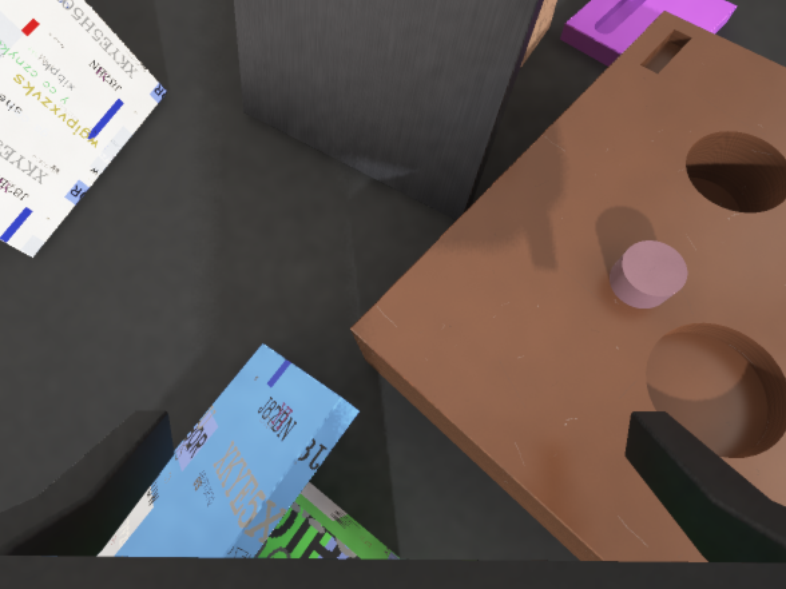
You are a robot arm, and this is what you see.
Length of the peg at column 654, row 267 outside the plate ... 1.2 centimeters
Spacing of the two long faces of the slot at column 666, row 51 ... 0.9 centimeters
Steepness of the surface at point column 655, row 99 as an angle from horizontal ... 0 degrees
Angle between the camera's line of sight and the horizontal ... 68 degrees
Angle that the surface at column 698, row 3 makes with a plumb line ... 90 degrees
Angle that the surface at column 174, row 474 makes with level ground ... 47 degrees
